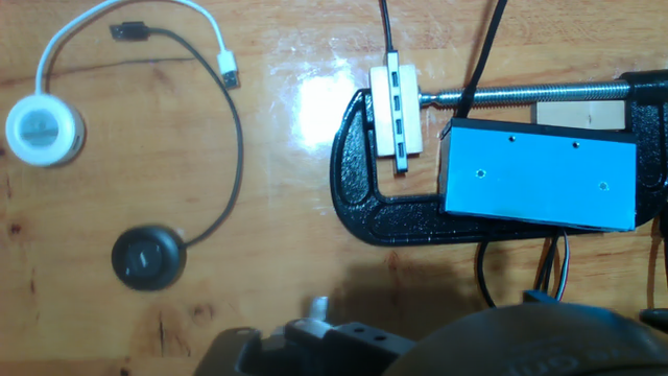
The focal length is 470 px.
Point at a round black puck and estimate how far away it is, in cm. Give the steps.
Position in the image: (147, 254)
Endpoints: (112, 257), (185, 257)
Apparent size = 185 - 112 = 73 px
Physical size ≈ 6.0 cm
Distance from the camera = focal length · physical size / apparent size = 470 · 6.0 / 73 = 38.6 cm
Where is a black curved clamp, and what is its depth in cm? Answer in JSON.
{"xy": [390, 220], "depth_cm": 41.5}
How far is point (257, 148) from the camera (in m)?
0.426
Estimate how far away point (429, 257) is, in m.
0.428
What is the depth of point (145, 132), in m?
0.426
